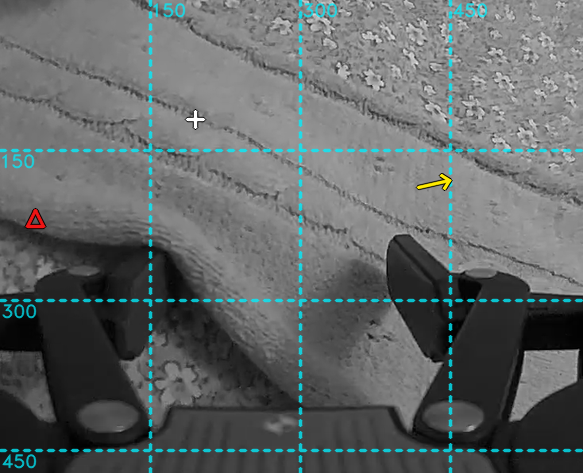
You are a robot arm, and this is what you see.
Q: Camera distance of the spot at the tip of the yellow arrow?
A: Roughly 0.216 m.
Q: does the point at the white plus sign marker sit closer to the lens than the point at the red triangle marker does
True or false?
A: False.
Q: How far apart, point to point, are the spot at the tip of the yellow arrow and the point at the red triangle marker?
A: Roughly 0.146 m.
